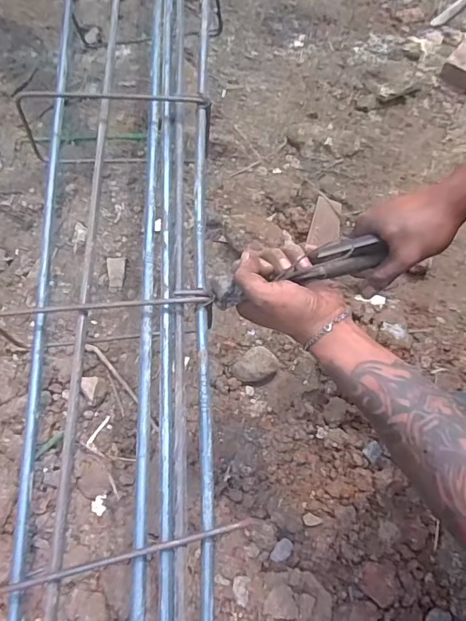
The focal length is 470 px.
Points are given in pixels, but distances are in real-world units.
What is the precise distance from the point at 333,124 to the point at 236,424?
0.510m

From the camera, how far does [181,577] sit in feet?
1.045

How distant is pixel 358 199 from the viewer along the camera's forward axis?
72.9cm

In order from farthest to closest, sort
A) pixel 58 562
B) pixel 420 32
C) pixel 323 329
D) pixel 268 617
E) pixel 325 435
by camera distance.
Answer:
pixel 420 32 → pixel 325 435 → pixel 268 617 → pixel 323 329 → pixel 58 562

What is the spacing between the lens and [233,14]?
921mm

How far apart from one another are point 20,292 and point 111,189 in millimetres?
208

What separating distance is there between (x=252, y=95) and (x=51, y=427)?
625mm

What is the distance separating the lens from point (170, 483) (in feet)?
1.134

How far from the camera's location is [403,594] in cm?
51.0

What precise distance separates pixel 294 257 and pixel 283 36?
26.20 inches

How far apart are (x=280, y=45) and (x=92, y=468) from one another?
78.8 centimetres

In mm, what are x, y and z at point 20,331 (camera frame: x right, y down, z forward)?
(-294, 31, 644)

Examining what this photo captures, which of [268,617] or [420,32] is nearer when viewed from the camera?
[268,617]

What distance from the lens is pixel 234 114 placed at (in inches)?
31.25

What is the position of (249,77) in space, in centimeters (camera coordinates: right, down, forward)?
(2.8, -40.5, 85.3)

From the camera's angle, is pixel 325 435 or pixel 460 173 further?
pixel 325 435

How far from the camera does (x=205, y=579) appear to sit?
12.53 inches

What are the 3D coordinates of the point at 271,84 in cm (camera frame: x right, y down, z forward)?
(6.5, -38.9, 84.4)

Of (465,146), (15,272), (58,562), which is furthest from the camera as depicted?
(465,146)

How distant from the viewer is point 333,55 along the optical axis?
0.868 metres

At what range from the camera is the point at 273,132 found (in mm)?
782

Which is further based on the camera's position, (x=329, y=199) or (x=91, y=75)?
(x=91, y=75)
